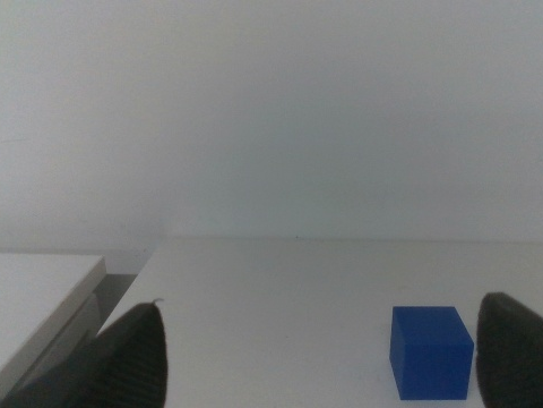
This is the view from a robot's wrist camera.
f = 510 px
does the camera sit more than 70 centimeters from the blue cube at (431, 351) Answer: No
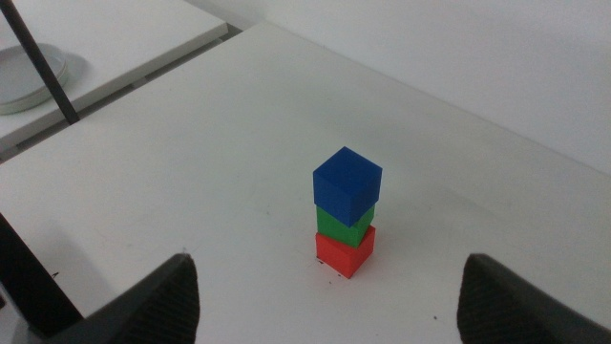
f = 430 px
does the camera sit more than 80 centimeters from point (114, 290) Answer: No
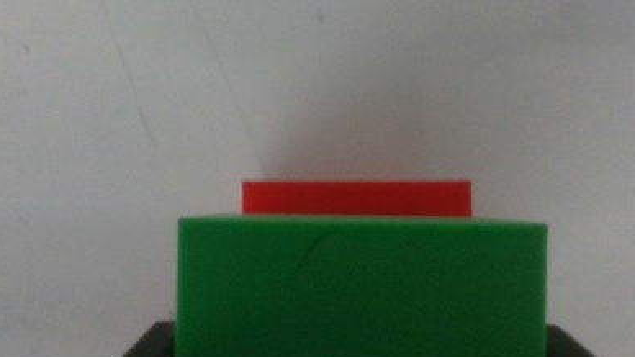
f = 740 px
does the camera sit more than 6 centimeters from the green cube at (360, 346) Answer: Yes
